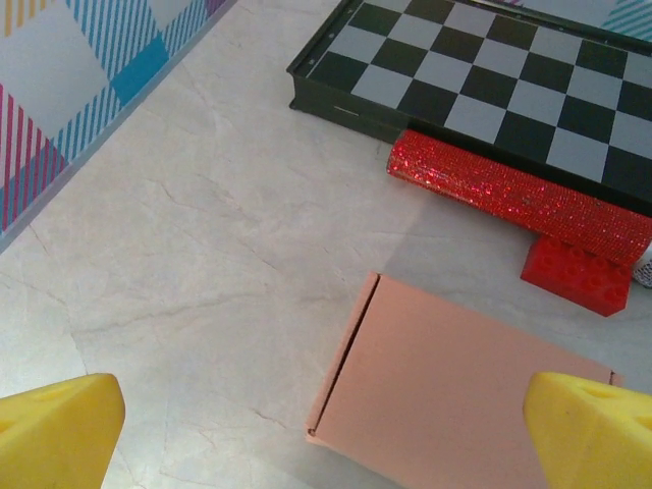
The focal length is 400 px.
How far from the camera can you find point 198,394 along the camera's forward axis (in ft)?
0.84

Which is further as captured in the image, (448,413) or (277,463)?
(277,463)

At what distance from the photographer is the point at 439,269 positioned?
0.980 feet

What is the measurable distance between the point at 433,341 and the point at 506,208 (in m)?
0.12

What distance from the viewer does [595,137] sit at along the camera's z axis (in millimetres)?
305

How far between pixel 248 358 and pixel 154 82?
0.29m

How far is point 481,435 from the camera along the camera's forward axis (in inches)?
8.19

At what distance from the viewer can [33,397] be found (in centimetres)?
7.8

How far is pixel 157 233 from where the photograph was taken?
312 mm

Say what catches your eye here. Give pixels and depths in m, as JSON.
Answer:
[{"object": "flat pink paper box", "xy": [458, 397], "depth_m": 0.217}, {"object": "glittery red tube", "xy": [520, 194], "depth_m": 0.284}]

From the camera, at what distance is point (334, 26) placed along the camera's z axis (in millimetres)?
365

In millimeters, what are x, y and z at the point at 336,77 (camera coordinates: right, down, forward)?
(14, -140, 333)

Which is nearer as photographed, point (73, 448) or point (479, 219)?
point (73, 448)

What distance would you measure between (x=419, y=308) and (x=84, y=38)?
37.3 centimetres

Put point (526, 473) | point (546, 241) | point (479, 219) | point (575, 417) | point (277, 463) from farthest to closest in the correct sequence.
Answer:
point (479, 219) > point (546, 241) > point (277, 463) > point (526, 473) > point (575, 417)

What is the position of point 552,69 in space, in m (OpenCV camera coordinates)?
(0.199, -0.151, 0.339)

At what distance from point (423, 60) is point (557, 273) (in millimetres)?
206

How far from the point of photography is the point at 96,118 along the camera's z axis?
1.320 feet
